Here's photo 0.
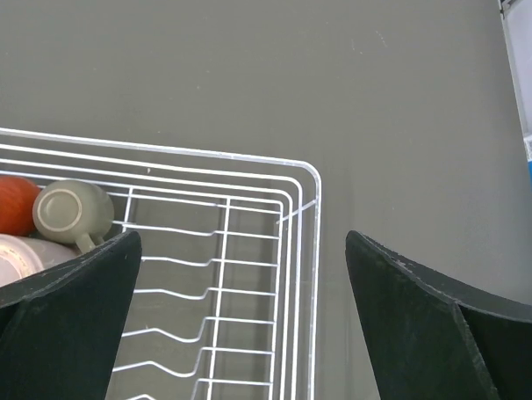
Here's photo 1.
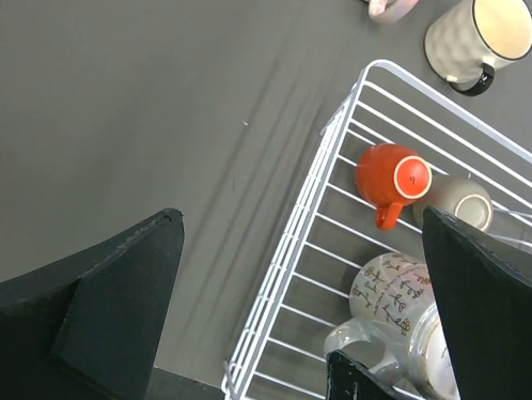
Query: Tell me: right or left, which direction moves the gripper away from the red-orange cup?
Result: left
